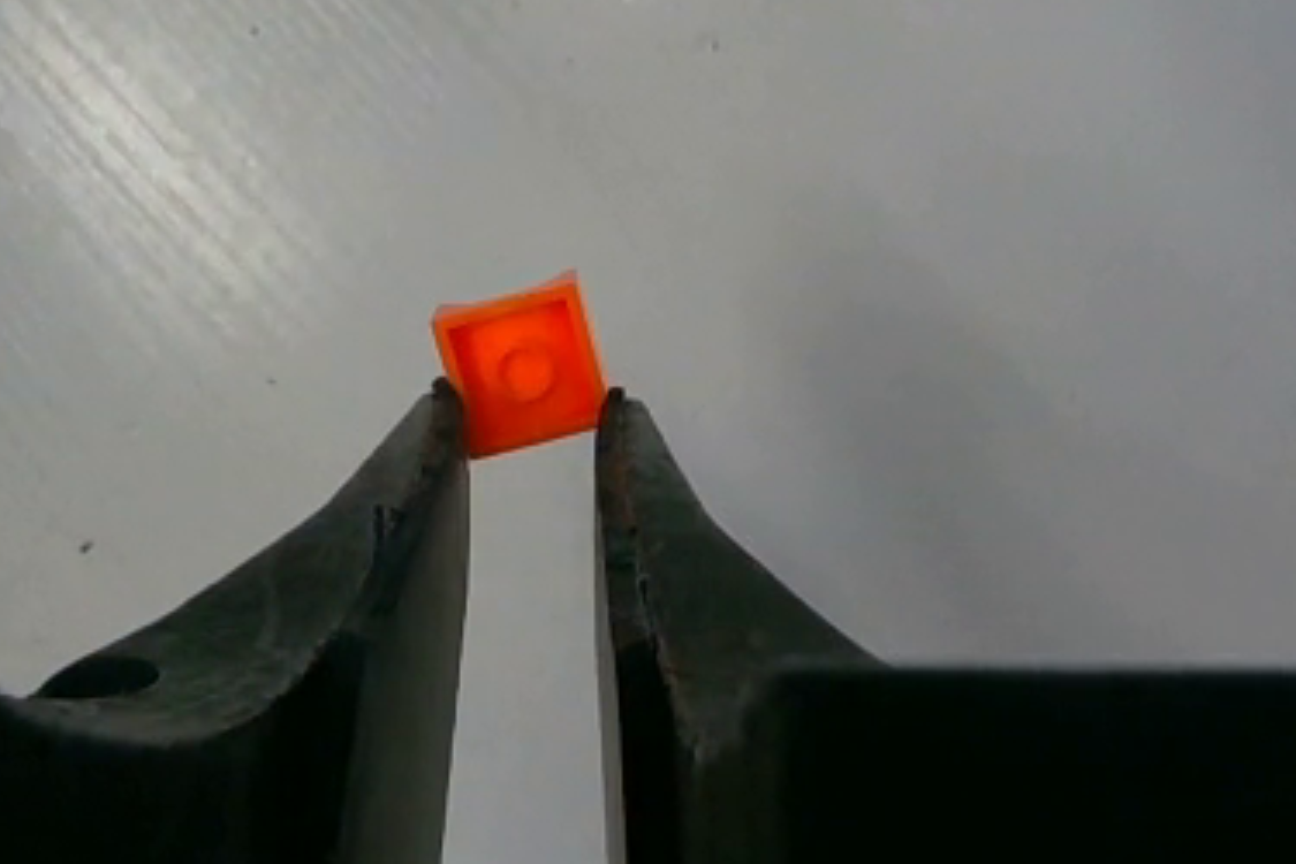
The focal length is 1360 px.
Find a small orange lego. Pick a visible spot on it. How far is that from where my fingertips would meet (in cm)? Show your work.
Where the fingertips would meet: pixel (531, 428), depth ≈ 14.9 cm
Small orange lego: pixel (520, 354), depth ≈ 14.8 cm
Ahead = object depth - fingertip depth = 14.8 - 14.9 = -0.1 cm
Right of the fingertips ≈ -0.1 cm
Down from the fingertips ≈ -0.8 cm
Total distance = sqrt(ahead^2 + right^2 + down^2) = sqrt((-0.1)^2 + (-0.1)^2 + (-0.8)^2) = 0.8 cm
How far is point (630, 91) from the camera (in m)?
0.250
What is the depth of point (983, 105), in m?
0.246
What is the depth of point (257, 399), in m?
0.260
